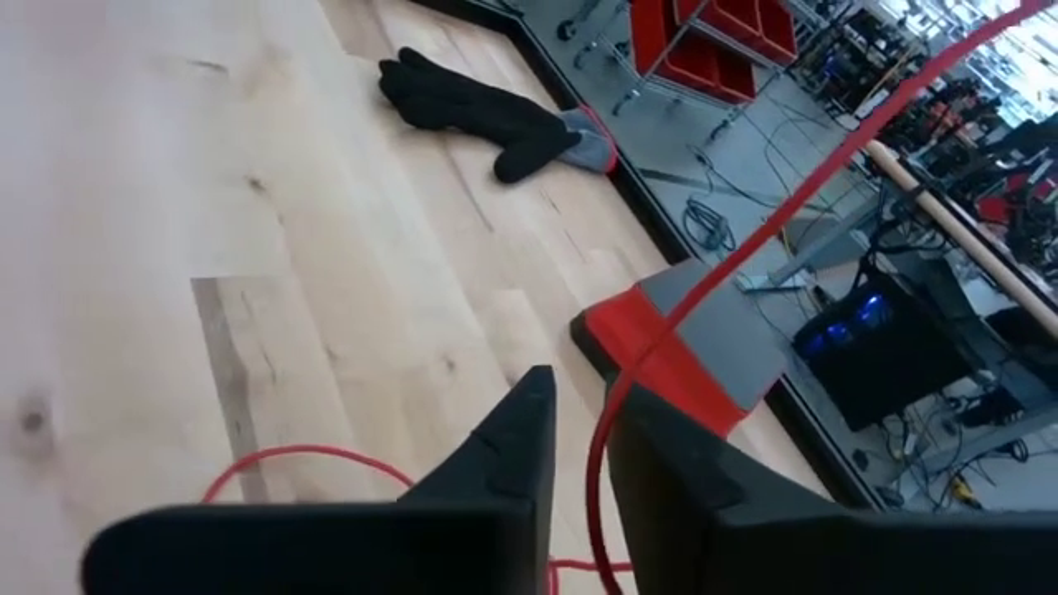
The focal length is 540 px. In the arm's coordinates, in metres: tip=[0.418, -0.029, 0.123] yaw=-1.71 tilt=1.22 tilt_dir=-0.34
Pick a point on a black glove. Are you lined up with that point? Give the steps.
Black glove: pixel (480, 108)
Spot straight below the gripper: (386, 589)
Offset right in the image ≈ -0.002 m
Offset up in the image ≈ 0.342 m
Image right, in the arm's axes = (cos(yaw), sin(yaw)) = (cos(-1.71), sin(-1.71)) = (-0.139, -0.990)
Image up, in the arm's axes = (-sin(yaw), cos(yaw)) = (0.990, -0.139)
Move = offset right · image right + offset up · image up = -0.002 · (-0.139, -0.990) + 0.342 · (0.990, -0.139) = (0.339, -0.046) m
Target = tip + move = (0.418, -0.029) + (0.339, -0.046) = (0.757, -0.075) m
Length of the move = √(0.339² + (-0.046)²) = 0.342 m
Lined up (within 0.02 m)? 0.342 ≥ 0.02, so no
